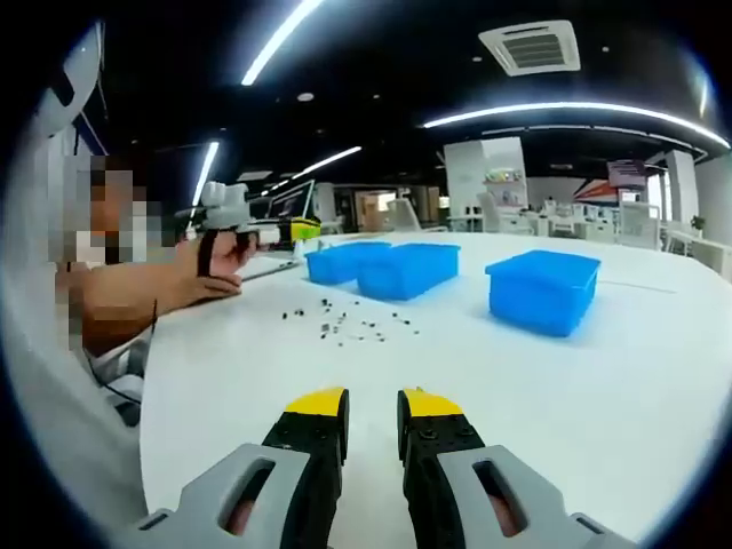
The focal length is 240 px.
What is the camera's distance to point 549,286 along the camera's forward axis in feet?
0.61

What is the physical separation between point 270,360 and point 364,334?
0.10 m

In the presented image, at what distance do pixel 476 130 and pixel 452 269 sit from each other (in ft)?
16.30

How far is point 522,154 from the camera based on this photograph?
3.06 meters

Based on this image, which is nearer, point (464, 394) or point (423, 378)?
point (464, 394)

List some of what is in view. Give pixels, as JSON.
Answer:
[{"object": "worktop", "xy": [641, 378]}]

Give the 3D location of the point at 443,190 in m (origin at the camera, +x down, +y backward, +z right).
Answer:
(-1.866, -4.888, 1.516)

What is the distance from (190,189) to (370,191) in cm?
396.4

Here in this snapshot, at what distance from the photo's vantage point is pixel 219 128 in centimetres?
266.1

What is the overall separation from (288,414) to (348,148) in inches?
198.64

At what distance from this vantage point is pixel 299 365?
8.02 inches

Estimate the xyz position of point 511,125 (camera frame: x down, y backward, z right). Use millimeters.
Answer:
(-2961, -3475, 2712)

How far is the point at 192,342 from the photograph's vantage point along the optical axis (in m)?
0.25

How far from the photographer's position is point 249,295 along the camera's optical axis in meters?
0.44

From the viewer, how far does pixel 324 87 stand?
238.7 cm

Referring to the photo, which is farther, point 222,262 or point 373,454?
point 222,262

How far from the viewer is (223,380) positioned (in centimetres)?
17.8
